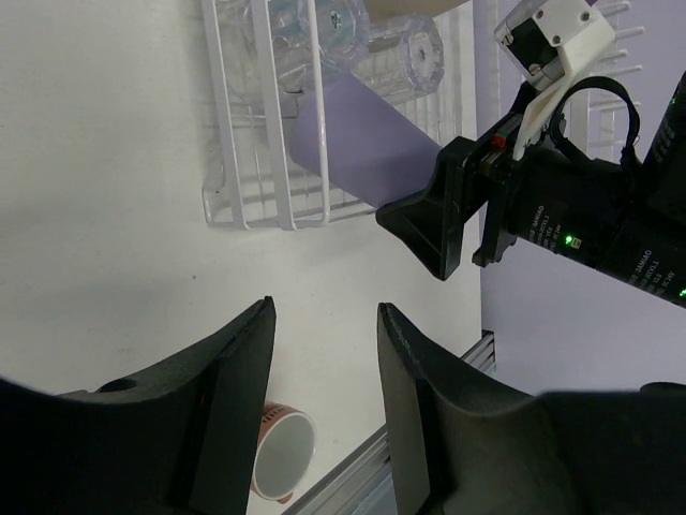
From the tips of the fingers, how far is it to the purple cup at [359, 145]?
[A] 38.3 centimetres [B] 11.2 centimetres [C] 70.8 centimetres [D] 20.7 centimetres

D

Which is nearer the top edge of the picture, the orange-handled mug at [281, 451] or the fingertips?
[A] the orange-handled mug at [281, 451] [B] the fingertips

B

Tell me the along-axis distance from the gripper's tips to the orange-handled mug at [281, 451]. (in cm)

2.1 centimetres.

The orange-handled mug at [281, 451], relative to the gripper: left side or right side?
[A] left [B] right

A

